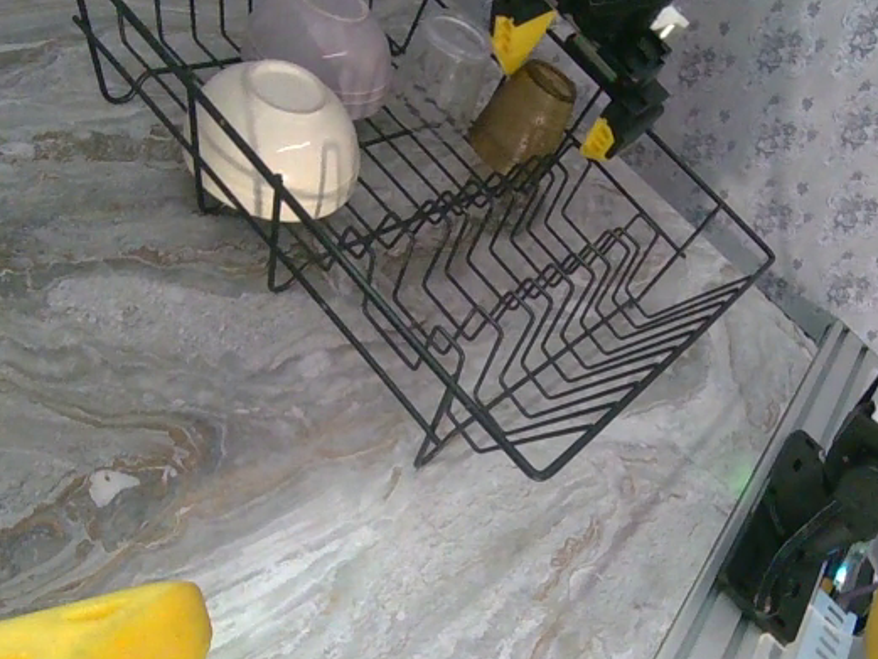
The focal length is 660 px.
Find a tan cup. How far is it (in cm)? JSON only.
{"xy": [521, 125], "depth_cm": 53.6}
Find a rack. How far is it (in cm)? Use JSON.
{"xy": [487, 278], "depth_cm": 53.3}
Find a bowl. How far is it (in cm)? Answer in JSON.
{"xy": [314, 24], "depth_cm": 46.7}
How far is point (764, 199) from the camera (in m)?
0.740
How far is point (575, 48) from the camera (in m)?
0.452
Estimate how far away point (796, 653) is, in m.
0.477
